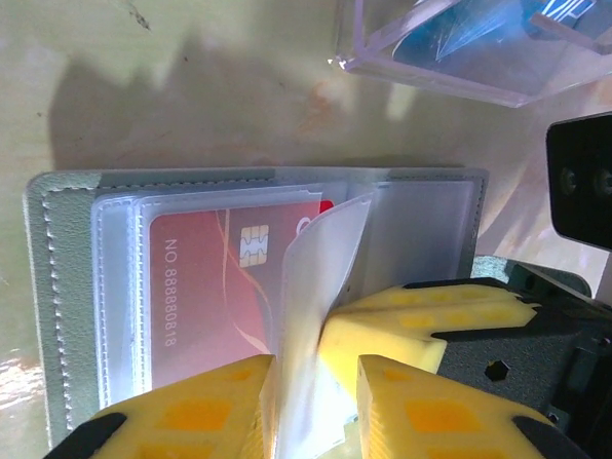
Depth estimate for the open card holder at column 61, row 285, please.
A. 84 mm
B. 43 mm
A

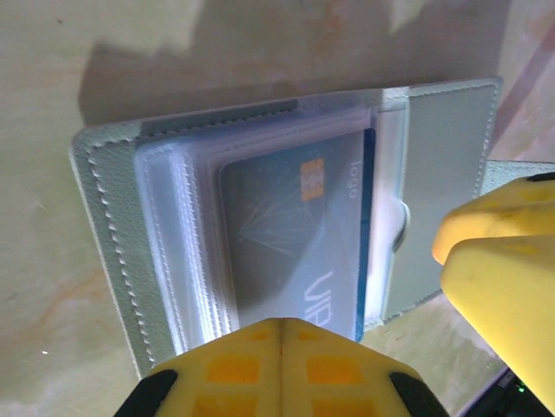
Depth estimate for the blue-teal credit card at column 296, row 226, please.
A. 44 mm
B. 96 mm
B

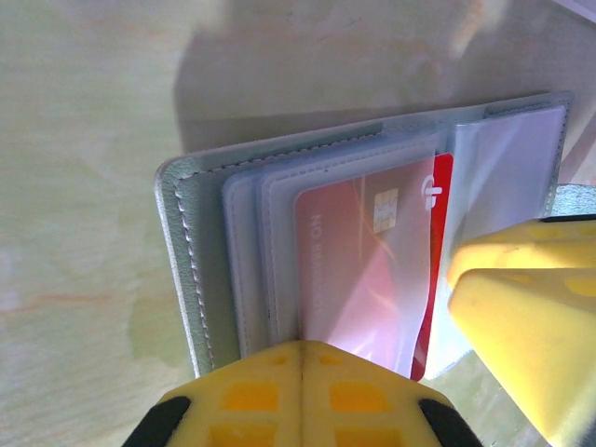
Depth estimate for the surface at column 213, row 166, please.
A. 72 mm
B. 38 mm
A

